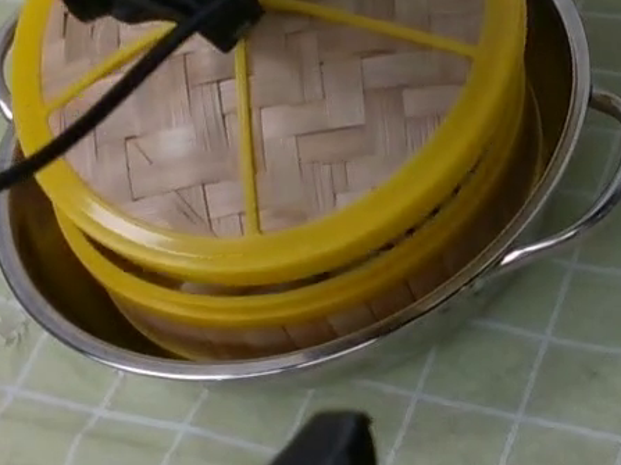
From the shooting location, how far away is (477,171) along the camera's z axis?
51.0 cm

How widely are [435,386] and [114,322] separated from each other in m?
0.139

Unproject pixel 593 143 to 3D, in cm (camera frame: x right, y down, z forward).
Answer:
(13.7, -4.3, 60.5)

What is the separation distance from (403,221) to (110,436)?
195 mm

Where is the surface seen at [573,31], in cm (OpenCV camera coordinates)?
(11.6, -9.1, 55.4)

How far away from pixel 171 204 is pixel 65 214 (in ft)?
0.147

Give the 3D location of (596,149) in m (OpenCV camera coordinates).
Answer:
(0.138, -0.040, 0.603)

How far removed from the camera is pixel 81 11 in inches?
16.68

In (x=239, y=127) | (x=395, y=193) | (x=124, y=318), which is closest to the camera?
(x=395, y=193)

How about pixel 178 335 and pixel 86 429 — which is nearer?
pixel 178 335

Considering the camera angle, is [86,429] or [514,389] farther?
[86,429]

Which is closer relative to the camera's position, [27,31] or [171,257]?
[171,257]

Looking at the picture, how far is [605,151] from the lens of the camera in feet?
1.969

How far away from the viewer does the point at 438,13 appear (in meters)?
0.514

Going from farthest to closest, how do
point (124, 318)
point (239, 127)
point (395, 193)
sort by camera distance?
point (124, 318) > point (239, 127) > point (395, 193)

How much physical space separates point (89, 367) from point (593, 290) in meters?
0.242

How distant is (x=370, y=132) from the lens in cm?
50.0

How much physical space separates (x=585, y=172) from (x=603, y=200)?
0.375 ft

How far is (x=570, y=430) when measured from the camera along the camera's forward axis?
52.2cm

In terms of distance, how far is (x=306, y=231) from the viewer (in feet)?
1.596

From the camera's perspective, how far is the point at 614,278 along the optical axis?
1.830 feet

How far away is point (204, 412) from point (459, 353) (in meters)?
0.118

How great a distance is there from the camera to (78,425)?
0.612m
